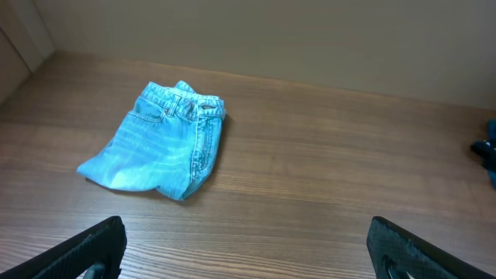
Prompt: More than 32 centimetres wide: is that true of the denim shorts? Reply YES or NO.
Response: NO

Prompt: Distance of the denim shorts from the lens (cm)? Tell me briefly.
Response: The scene depth at the denim shorts is 51.1 centimetres.

